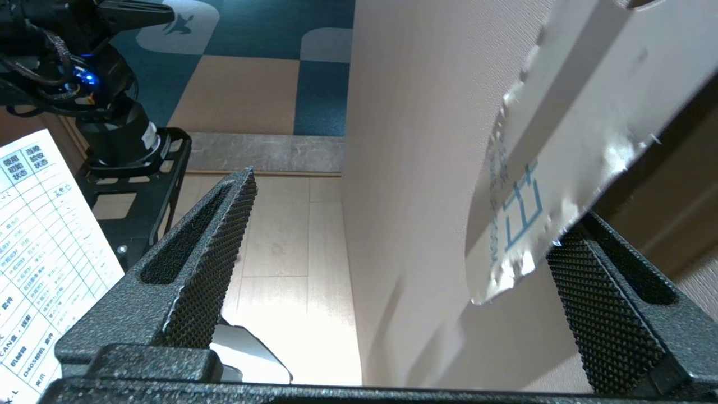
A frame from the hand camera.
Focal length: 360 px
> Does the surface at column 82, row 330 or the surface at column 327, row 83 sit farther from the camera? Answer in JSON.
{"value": "surface at column 327, row 83"}
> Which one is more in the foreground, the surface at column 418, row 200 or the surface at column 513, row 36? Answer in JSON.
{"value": "surface at column 513, row 36"}
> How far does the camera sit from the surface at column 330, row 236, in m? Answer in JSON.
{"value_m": 1.25}
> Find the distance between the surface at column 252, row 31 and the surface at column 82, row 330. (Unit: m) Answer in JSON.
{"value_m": 2.64}
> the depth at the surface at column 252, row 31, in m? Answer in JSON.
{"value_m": 2.36}
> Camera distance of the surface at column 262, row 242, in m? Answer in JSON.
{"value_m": 1.22}
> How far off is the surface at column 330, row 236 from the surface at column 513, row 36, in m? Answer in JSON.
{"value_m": 1.07}
